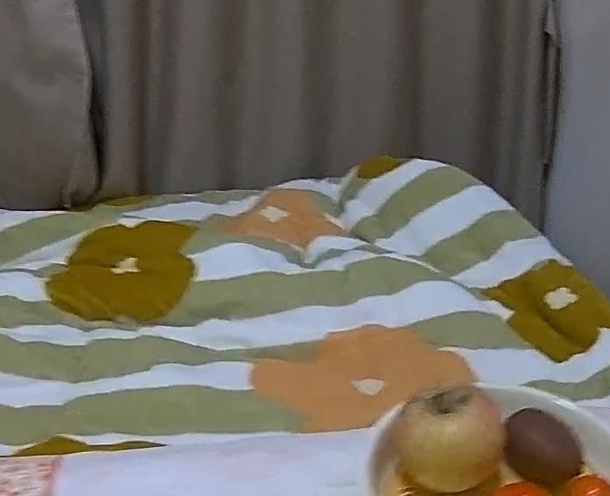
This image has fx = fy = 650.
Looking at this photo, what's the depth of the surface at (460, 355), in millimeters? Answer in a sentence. In camera coordinates, the surface at (460, 355) has a depth of 850 millimeters.
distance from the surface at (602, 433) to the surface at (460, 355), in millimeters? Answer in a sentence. The distance of the surface at (602, 433) from the surface at (460, 355) is about 426 millimeters.
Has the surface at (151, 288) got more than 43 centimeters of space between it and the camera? Yes
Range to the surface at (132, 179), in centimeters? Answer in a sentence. In camera coordinates, the surface at (132, 179) has a depth of 139.9 centimeters.
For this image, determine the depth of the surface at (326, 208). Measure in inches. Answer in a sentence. Measured from the camera, the surface at (326, 208) is 53.2 inches away.
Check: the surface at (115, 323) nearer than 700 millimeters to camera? No
